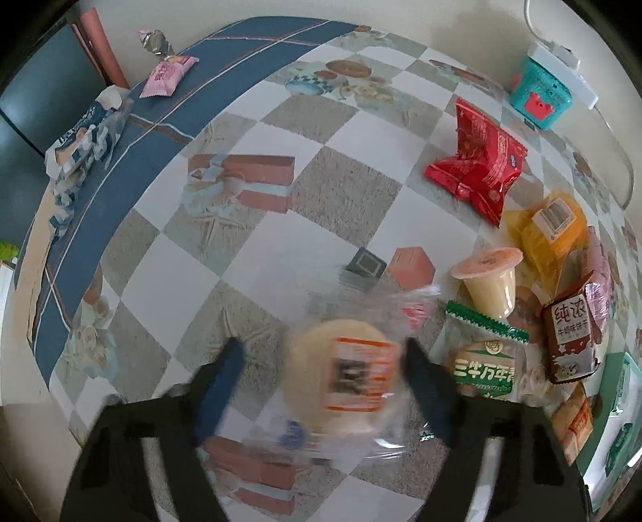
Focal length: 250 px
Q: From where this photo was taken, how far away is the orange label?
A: The camera is 9.5 centimetres from the orange label.
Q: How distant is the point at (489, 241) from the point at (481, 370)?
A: It comes to 9.8 centimetres.
